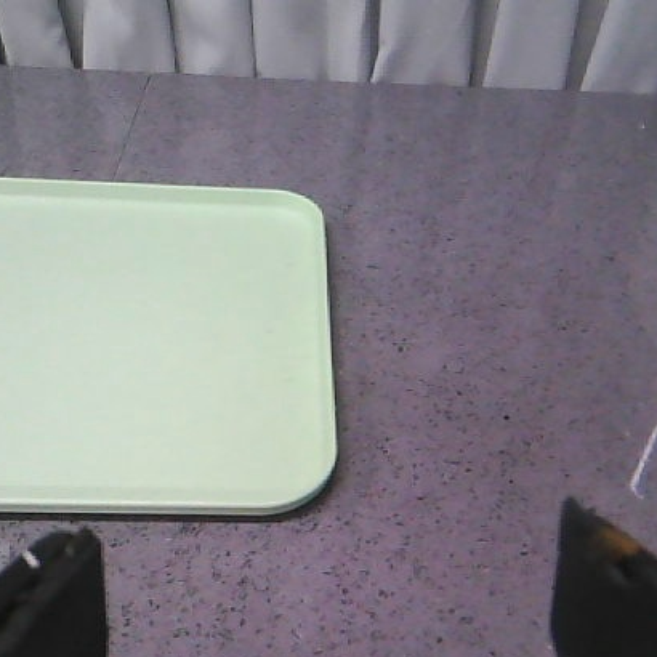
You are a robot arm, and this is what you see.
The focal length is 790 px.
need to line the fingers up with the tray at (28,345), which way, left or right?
left

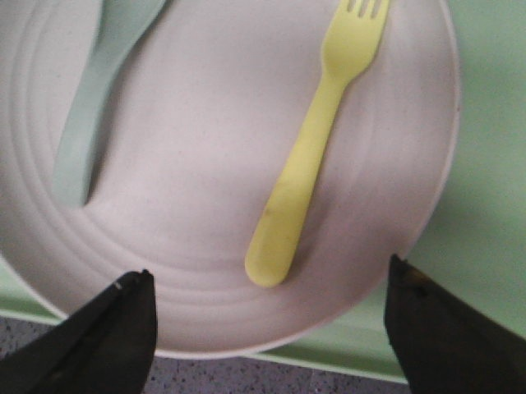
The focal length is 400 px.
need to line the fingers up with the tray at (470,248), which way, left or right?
right

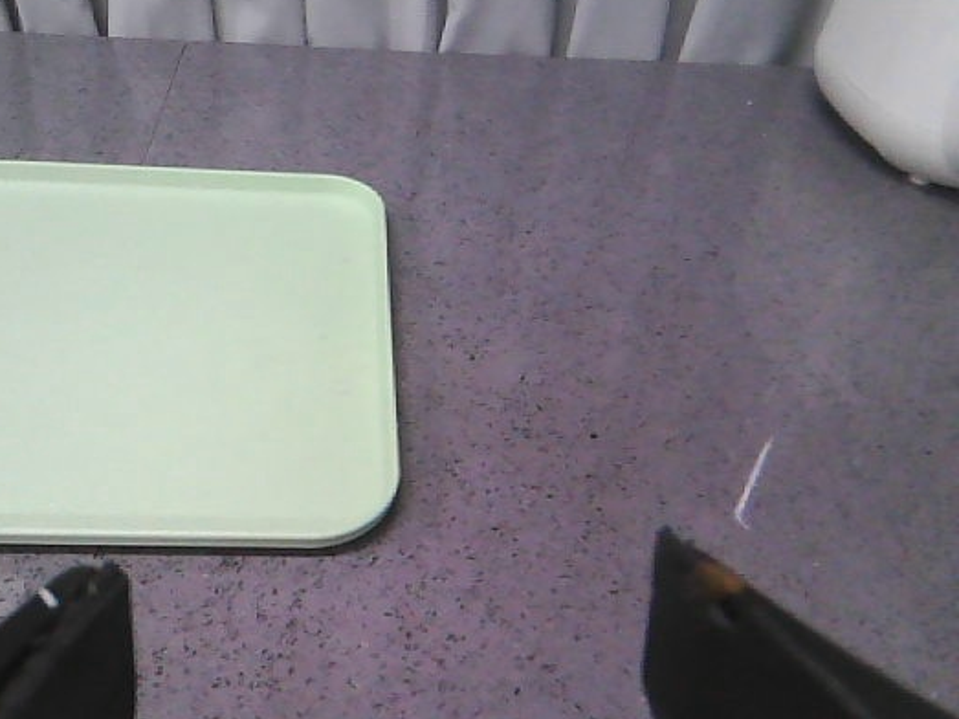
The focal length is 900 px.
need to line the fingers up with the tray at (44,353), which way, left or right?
left

